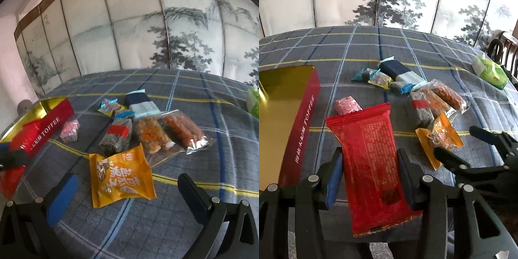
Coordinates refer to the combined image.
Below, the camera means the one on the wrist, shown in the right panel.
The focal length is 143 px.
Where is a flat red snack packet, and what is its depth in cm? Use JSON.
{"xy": [369, 157], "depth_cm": 10.9}
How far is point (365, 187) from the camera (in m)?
0.099
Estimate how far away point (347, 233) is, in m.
0.128
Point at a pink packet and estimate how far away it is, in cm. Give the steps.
Pixel: (347, 105)
Edge pixels: (334, 109), (357, 102)
Apparent size = sqrt((357 - 334)**2 + (109 - 102)**2) = 24 px
True size ~ 3.9 cm
Distance from the camera = focal length * true size / apparent size = 143 * 3.9 / 24 = 23.2 cm
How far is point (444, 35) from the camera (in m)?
1.018
